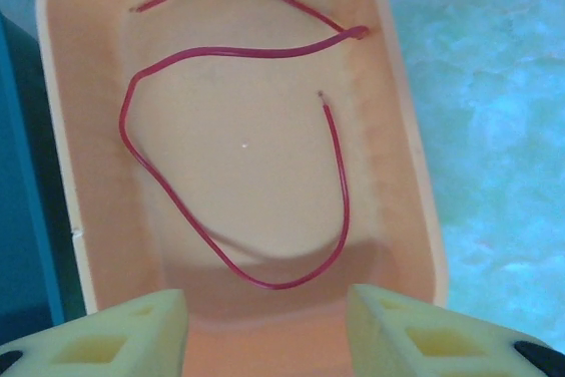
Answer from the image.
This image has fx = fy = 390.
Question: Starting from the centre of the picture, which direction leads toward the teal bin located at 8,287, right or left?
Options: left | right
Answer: left

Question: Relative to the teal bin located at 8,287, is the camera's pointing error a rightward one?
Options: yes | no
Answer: yes

